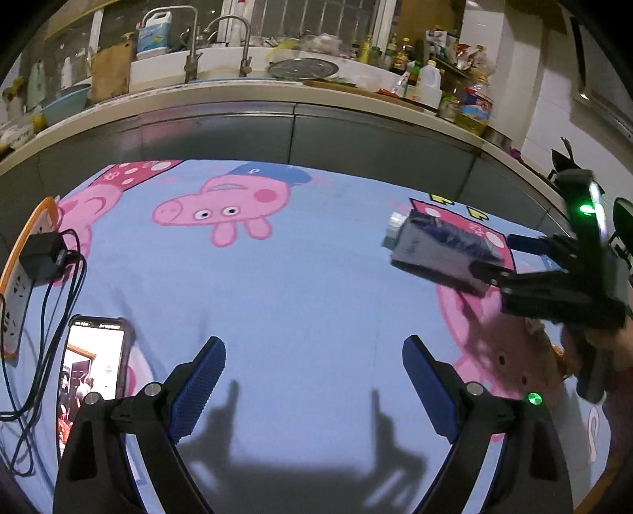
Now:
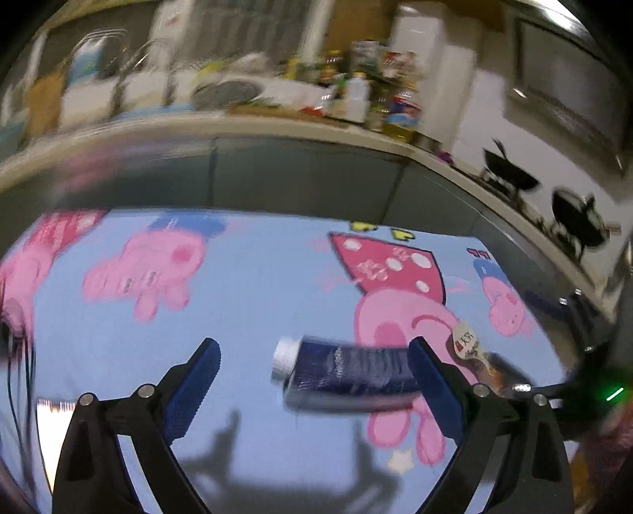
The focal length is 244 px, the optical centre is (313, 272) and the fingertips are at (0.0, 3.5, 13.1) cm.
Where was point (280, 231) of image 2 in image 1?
[363, 190]
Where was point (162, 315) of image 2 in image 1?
[241, 243]
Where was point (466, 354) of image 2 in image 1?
[535, 332]
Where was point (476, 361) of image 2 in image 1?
[543, 341]
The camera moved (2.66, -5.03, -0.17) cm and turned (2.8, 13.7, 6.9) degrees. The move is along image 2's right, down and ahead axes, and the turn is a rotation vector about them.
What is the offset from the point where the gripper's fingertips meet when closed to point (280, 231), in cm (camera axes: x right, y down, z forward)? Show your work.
In image 1: (363, 190)
Lens distortion: too large to triangulate
Estimated depth ≈ 37.5 cm
Right of the camera = (x - centre x) · depth / focal length = (280 - 313) · 37.5 / 244 = -5.1 cm
Down from the camera = (y - centre y) · depth / focal length = (231 - 272) · 37.5 / 244 = -6.3 cm
Offset = (right, down, depth) - fingertips = (-5.1, -6.3, 37.5) - (0.0, 3.5, 13.1) = (-5.1, -9.8, 24.4) cm
Would closing now pinch that exact spot? no
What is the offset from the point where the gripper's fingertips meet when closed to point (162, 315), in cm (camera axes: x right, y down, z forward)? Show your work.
In image 1: (241, 243)
Lens distortion: too large to triangulate
Estimated depth ≈ 21.7 cm
Right of the camera ≈ -15.8 cm
Down from the camera ≈ 4.5 cm
Offset = (right, down, depth) - fingertips = (-15.8, 4.5, 21.7) - (0.0, 3.5, 13.1) = (-15.8, 1.0, 8.6) cm
Would closing now pinch that exact spot? no
